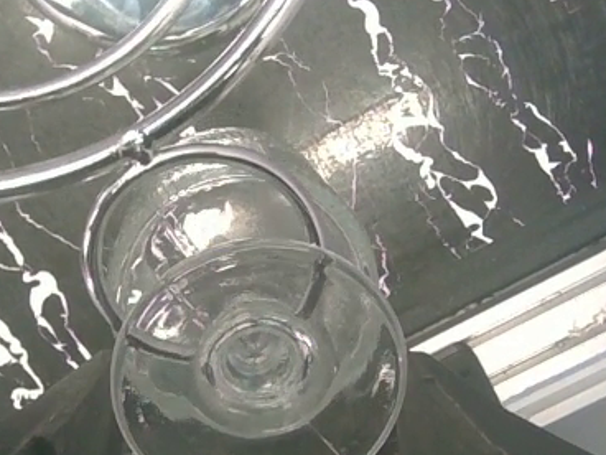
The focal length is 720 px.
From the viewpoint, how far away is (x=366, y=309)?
5.52 inches

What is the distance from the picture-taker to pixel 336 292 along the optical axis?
0.141 m

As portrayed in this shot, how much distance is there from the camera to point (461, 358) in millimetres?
415

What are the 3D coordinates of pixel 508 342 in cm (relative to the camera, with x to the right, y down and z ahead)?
(11.9, 6.7, 41.7)

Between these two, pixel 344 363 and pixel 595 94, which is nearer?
pixel 344 363

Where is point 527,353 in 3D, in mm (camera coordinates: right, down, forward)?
(132, 74, 421)

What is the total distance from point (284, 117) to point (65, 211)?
12.4 cm

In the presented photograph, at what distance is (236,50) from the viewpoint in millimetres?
348

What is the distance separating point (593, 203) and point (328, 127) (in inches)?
6.01

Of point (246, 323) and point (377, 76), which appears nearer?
point (246, 323)

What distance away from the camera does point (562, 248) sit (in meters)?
0.404

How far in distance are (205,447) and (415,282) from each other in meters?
0.280

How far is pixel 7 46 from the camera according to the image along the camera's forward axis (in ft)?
1.131

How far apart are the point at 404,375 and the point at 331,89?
256 millimetres

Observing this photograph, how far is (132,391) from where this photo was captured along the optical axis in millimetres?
125

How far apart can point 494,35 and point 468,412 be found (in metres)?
0.297

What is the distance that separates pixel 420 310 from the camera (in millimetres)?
407

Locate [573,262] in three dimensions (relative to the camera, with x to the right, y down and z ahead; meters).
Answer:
(0.152, 0.020, 0.407)

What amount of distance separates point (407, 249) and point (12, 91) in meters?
0.220

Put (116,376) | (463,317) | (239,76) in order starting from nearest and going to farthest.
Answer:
(116,376), (239,76), (463,317)

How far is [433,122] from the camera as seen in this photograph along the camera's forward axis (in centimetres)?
37.4

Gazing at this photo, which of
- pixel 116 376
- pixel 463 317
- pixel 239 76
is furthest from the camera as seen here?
pixel 463 317

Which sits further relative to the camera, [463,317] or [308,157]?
[463,317]
